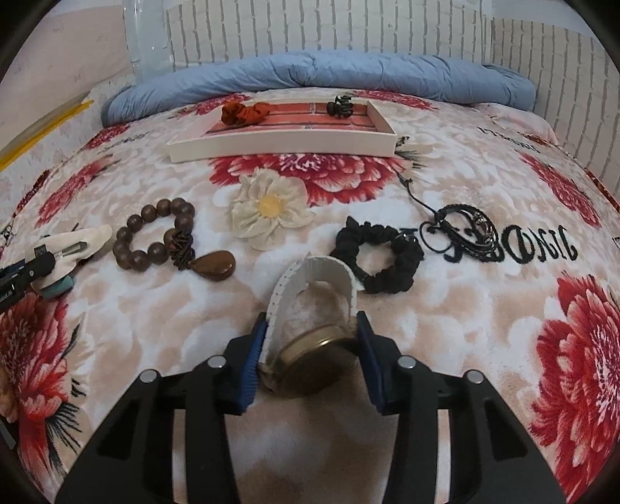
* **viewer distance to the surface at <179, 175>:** 28 cm
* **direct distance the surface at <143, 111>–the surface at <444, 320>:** 118 cm
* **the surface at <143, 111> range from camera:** 70 cm
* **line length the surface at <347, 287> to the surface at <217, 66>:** 102 cm
